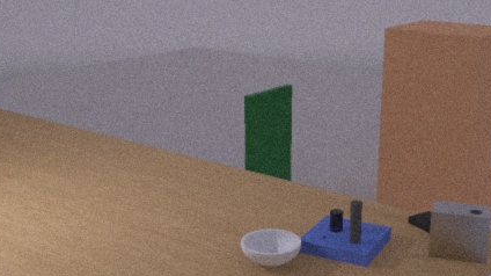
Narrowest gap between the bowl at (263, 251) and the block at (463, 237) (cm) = 20.3 cm
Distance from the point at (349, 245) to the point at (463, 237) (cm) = 17.8 cm
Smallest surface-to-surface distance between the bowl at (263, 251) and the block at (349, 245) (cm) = 0.8 cm
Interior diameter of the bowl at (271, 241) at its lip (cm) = 8.5 cm
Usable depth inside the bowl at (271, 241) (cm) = 2.8 cm
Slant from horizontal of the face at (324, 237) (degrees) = 0 deg
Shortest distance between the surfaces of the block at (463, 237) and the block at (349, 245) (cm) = 6.6 cm
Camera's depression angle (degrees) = 16 deg
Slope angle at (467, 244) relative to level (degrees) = 90 deg
